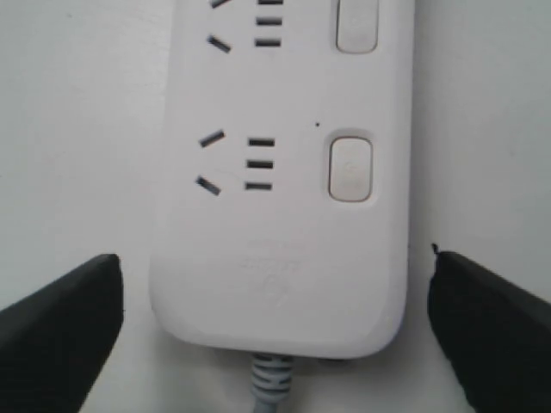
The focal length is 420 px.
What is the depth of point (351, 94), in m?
0.117
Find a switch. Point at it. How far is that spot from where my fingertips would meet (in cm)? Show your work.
Where the fingertips would meet: at (279, 300), depth ≈ 12.0 cm
Switch: at (358, 15), depth ≈ 12.0 cm
Ahead = object depth - fingertip depth = 12.0 - 12.0 = 0.0 cm
Right of the fingertips ≈ 2.2 cm
Down from the fingertips ≈ -8.0 cm
Total distance = √(ahead² + right² + down²) = √(0.0² + 2.2² + (-8.0)²) = 8.3 cm
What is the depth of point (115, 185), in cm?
14.8
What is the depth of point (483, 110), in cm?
13.9
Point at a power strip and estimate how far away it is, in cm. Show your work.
Pixel: (280, 254)
Opposite edges: (163, 173), (408, 180)
Size in pixels = √((408 - 163)² + (180 - 173)²) = 245 px
True size ≈ 6.7 cm
Distance = focal length · true size / size in pixels = 420 · 6.7 / 245 = 11.5 cm
